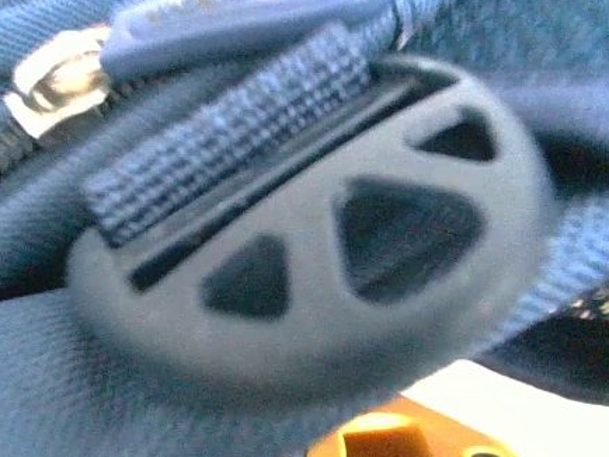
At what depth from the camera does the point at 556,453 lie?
0.808 ft

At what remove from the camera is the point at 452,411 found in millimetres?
249

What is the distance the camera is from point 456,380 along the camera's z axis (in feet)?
0.848

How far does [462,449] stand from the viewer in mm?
67

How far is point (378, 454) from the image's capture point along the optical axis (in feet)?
0.249

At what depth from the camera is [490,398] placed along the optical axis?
0.839ft

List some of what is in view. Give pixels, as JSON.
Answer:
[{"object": "metal zip slider", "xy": [56, 91]}]
